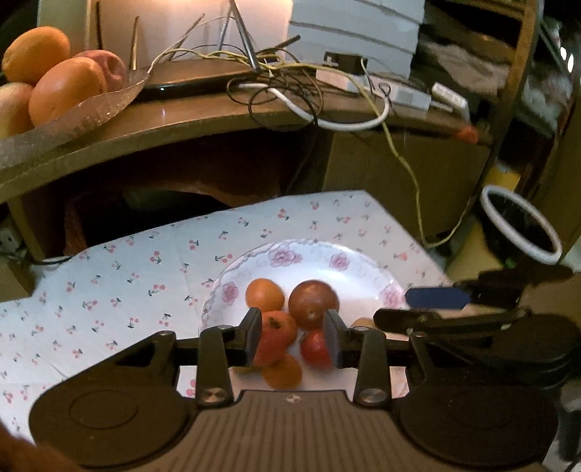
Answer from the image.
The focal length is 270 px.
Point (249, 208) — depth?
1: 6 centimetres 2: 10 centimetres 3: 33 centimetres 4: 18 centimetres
3
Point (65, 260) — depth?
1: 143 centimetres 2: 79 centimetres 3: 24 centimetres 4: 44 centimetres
3
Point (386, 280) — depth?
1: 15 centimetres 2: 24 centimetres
2
